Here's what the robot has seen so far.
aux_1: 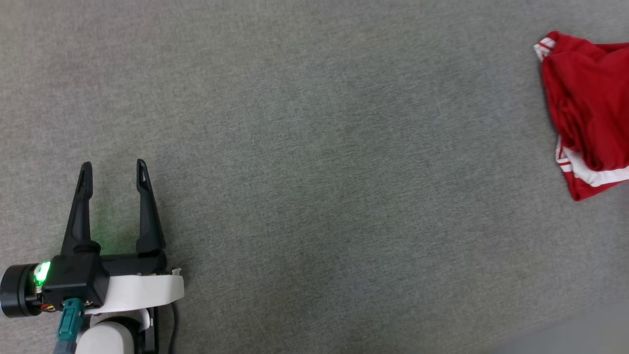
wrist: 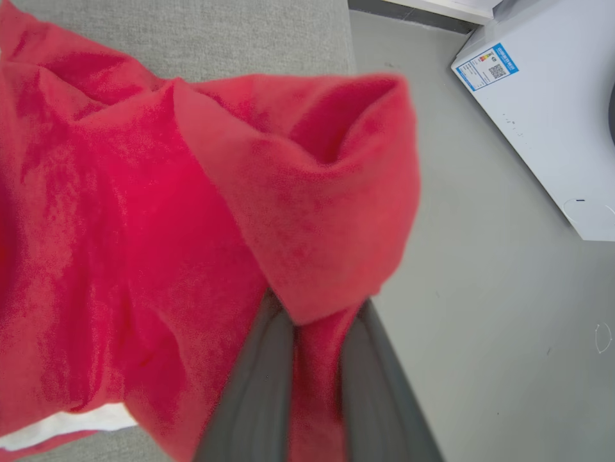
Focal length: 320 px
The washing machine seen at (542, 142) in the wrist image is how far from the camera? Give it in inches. 27.9 inches
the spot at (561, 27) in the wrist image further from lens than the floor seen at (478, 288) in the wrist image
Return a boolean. False
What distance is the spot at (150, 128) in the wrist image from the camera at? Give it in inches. 5.1 inches
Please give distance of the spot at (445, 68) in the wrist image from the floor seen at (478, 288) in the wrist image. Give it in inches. 20.5 inches
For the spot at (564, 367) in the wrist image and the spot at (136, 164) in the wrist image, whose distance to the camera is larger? The spot at (564, 367) in the wrist image
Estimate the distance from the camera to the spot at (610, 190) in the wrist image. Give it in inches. 27.4 inches
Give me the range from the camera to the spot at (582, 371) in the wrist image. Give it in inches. 34.6 inches
